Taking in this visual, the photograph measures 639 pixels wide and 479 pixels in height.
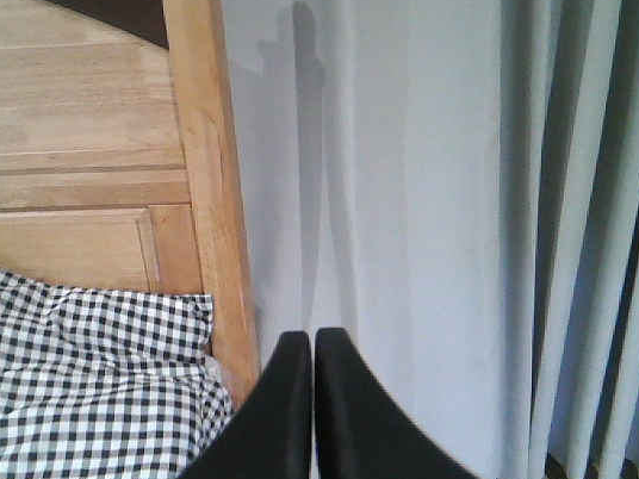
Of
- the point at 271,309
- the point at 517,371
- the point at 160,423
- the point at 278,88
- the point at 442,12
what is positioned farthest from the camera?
the point at 517,371

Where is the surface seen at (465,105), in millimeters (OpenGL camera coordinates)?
(215, 198, -875)

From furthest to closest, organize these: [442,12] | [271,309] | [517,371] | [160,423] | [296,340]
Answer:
[517,371] > [271,309] > [442,12] > [160,423] > [296,340]

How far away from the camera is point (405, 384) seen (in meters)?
1.002

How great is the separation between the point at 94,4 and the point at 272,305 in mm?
523

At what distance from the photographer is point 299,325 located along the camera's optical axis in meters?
1.006

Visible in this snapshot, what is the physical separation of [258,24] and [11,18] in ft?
1.080

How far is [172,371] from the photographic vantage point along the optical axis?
83.1cm

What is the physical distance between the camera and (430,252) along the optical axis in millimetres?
946

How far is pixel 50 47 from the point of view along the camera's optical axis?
2.532 feet

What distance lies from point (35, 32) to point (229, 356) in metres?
0.531

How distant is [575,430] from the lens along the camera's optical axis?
3.916 feet

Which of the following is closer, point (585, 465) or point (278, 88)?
point (278, 88)

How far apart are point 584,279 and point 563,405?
0.284 metres

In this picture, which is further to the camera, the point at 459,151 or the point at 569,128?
the point at 569,128

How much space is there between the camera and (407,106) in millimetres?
887

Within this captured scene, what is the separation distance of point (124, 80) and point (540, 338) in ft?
2.753

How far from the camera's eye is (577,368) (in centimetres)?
116.1

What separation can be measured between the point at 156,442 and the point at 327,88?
0.535 meters

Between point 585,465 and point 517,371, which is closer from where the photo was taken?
point 517,371

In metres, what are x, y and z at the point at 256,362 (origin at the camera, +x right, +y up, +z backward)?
(-0.100, -0.199, -0.960)

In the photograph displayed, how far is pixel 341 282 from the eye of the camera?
0.946 meters

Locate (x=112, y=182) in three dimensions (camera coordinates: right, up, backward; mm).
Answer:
(-293, 80, -838)
